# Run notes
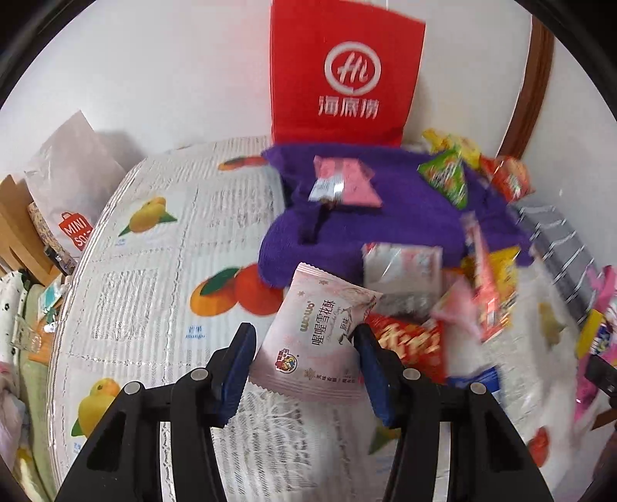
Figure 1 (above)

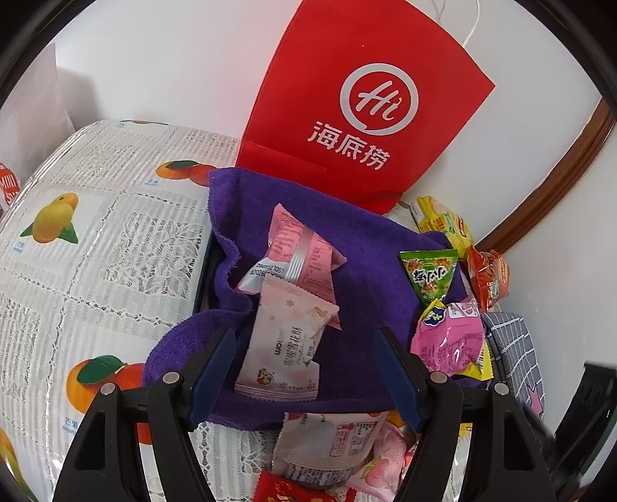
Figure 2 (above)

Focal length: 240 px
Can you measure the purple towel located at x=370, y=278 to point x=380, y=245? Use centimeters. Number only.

5.6

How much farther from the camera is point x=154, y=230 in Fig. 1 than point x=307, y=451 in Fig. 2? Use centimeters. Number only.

13.3

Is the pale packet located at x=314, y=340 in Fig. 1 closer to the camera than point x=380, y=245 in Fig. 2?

Yes

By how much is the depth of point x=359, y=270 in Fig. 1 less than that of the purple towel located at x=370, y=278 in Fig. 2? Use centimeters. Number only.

6.3

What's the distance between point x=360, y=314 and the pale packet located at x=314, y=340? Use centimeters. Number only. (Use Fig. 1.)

2.7

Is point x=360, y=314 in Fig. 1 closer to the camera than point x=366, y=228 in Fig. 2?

Yes

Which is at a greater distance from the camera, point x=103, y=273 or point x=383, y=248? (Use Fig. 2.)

point x=383, y=248

